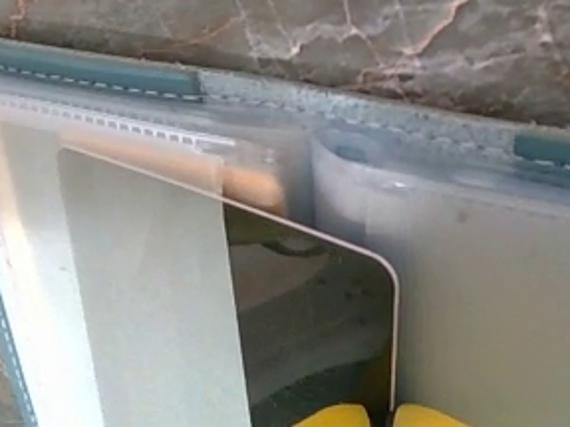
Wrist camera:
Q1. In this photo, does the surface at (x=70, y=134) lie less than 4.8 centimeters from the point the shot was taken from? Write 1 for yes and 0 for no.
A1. 0

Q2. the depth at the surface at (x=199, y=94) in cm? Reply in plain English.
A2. The camera depth at the surface at (x=199, y=94) is 10.4 centimeters.

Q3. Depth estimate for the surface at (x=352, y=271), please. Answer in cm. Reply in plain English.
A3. The range from the camera to the surface at (x=352, y=271) is 8.7 centimeters.

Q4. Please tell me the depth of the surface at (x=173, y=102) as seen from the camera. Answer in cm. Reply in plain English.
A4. The surface at (x=173, y=102) sits 10.5 centimeters from the camera.

